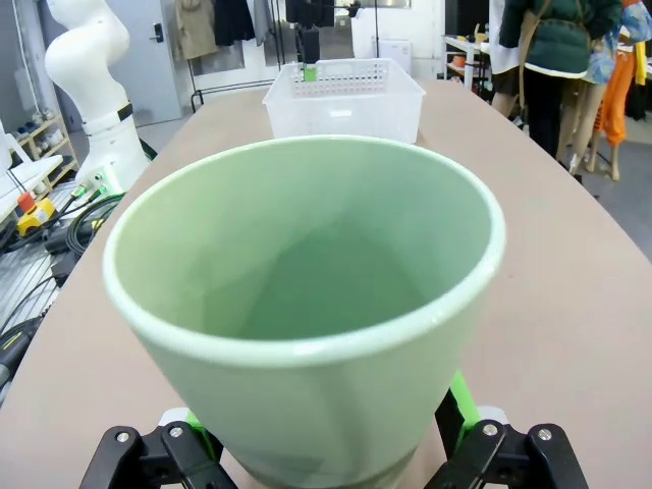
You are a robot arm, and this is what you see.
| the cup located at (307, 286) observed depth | 0.13 m |
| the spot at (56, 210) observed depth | 0.66 m |
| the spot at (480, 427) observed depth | 0.09 m |
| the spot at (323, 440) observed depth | 0.07 m |
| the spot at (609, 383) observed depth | 0.19 m |
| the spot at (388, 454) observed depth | 0.08 m |
